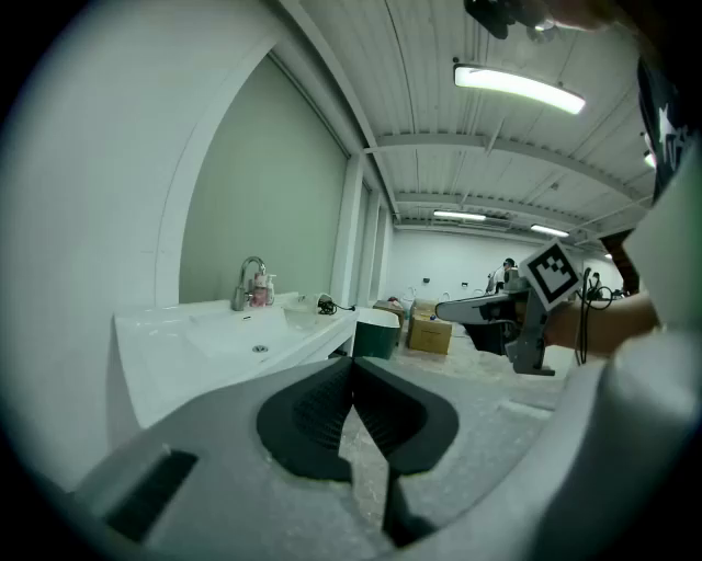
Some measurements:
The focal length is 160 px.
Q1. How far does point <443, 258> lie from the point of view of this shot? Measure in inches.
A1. ~171.0 inches

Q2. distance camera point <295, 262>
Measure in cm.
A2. ~134.7 centimetres

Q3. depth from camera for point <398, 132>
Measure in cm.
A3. ~173.7 centimetres

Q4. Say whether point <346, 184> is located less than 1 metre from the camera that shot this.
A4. Nope

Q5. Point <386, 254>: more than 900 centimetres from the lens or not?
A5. Nope

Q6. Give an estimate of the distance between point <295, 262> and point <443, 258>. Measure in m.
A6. ~4.317 metres

